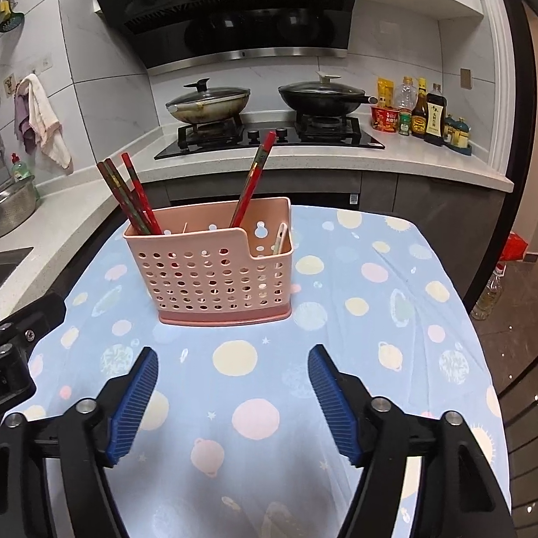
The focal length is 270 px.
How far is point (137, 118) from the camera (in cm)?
95.0
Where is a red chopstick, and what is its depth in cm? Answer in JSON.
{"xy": [125, 156], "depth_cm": 28.1}
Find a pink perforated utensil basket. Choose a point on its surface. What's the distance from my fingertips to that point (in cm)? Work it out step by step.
Where the fingertips would meet: at (235, 358), depth ≈ 12.9 cm
Pink perforated utensil basket: at (220, 276), depth ≈ 30.1 cm
Forward = object depth - fingertip depth = 30.1 - 12.9 = 17.2 cm
Right of the fingertips ≈ -1.5 cm
Down from the fingertips ≈ -4.4 cm
Distance = √(forward² + right² + down²) = √(17.2² + (-1.5)² + (-4.4)²) = 17.8 cm
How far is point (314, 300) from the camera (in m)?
0.365
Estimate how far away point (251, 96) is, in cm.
101.9
